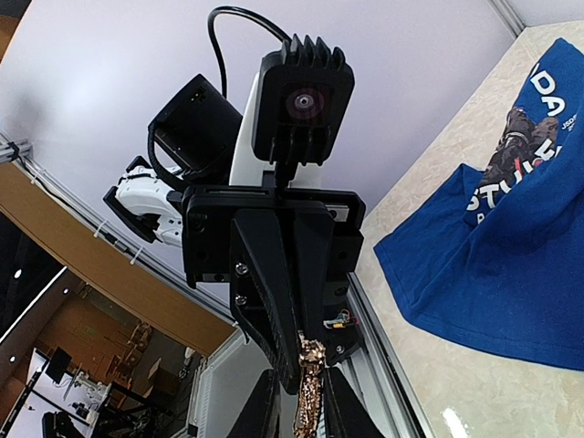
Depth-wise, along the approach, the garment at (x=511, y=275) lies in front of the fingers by 6.4 inches.
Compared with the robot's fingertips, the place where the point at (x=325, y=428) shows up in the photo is lower.
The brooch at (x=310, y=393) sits 0.3 inches from the gripper's fingertips.
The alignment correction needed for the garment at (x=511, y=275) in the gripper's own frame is 9.2 inches to the right and 3.3 inches down.
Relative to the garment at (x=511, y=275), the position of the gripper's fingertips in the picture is lower.
